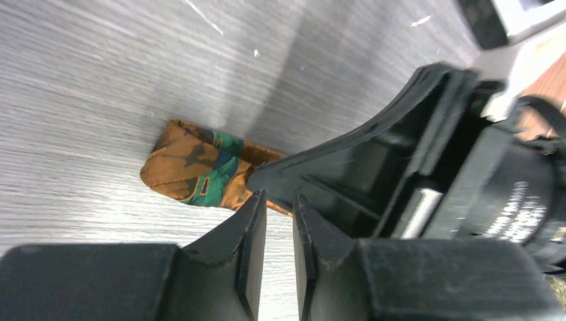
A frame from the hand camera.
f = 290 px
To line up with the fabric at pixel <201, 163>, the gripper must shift left.
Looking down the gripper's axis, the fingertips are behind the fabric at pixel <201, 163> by 1.2 cm.
